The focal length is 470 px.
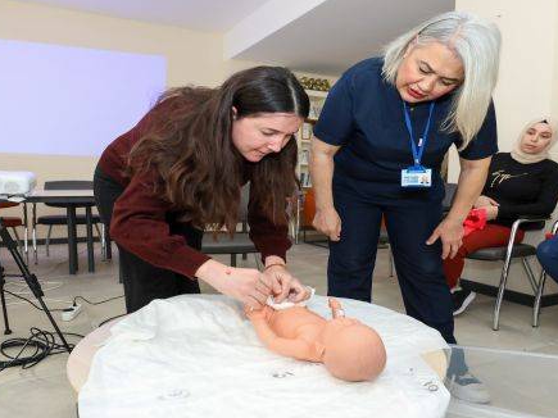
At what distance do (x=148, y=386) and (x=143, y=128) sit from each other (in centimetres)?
64

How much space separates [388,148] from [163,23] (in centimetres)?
514

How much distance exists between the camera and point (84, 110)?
18.2 feet

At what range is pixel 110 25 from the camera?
219 inches

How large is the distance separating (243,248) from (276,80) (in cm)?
180

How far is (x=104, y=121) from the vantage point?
5.66 m

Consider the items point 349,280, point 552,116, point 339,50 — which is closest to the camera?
point 349,280

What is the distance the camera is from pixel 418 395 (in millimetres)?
769

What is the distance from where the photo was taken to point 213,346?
100 cm

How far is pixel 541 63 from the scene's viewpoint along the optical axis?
99.8 inches

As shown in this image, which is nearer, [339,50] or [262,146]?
[262,146]

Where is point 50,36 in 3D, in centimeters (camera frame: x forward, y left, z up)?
(534, 253, 192)

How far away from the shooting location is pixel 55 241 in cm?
552

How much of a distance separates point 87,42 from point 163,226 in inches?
205

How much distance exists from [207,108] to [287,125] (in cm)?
19

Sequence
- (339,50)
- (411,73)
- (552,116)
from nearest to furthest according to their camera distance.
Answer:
(411,73) < (552,116) < (339,50)

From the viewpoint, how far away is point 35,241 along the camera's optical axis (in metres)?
4.51

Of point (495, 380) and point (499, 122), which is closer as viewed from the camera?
point (495, 380)

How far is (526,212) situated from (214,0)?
12.8ft

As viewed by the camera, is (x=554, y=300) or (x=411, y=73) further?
(x=554, y=300)

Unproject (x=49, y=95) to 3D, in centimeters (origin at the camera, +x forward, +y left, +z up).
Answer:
(539, 257, 127)

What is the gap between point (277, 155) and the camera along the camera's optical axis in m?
1.25

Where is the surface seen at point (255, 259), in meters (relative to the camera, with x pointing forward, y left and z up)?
(4.06, 0.20, -0.44)
